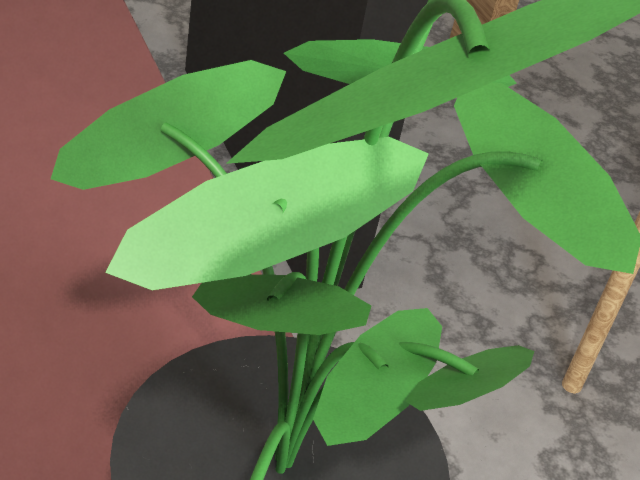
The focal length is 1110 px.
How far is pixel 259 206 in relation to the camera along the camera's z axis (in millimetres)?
299

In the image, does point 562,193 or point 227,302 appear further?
point 227,302

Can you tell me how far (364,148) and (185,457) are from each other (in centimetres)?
19.2

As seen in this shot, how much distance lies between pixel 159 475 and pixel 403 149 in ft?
0.640

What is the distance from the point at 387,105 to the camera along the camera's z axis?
19.3cm

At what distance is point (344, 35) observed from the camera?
52.33 inches

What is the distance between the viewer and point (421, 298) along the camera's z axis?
63.61 inches

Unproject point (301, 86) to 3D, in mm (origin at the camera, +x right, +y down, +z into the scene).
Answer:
(-25, -204, 1475)

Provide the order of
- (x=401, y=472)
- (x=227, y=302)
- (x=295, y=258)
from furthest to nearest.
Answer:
(x=295, y=258)
(x=401, y=472)
(x=227, y=302)

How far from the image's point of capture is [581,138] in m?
1.994

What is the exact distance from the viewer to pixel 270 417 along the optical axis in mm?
473

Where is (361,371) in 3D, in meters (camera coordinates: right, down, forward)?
(0.013, 0.042, 0.357)

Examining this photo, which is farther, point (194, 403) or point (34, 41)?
point (34, 41)

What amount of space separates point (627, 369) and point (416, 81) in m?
1.454

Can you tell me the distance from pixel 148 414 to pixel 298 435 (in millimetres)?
68

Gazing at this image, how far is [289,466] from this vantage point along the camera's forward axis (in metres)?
0.454

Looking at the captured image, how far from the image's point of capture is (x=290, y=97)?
1516 mm

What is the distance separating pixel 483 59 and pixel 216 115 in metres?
0.204

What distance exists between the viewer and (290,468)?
0.454 meters

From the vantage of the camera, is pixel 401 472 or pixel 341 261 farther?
pixel 401 472

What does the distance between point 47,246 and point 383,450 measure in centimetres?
32.5

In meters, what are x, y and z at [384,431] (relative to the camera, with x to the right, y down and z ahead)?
(0.028, 0.082, 0.477)

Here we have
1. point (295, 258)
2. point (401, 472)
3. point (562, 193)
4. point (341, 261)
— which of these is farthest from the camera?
point (295, 258)
